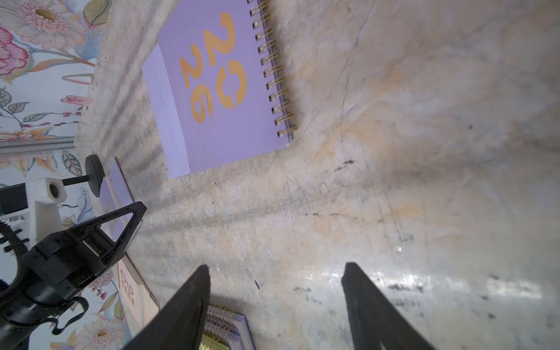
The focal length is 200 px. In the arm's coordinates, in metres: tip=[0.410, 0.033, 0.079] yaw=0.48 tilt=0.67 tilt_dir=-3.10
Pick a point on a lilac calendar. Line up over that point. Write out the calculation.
Lilac calendar: pixel (224, 87)
Spot straight below the gripper: (328, 223)
Gap right in the image: about -0.095 m
Gap up in the image: about 0.099 m
Image right, in the arm's axes = (cos(yaw), sin(yaw)) = (cos(0.48), sin(0.48)) = (0.887, 0.462)
Image up, in the arm's axes = (-sin(yaw), cos(yaw)) = (-0.462, 0.887)
Move = gap right * image right + gap up * image up = -0.095 * (0.887, 0.462) + 0.099 * (-0.462, 0.887) = (-0.130, 0.044) m
Target = tip + move = (0.410, 0.033) + (-0.130, 0.044) = (0.280, 0.077) m
Length of the move = sqrt((-0.130)^2 + 0.044^2) = 0.137 m
Lined up before moving (within 0.02 m)? 0.137 >= 0.02, so no
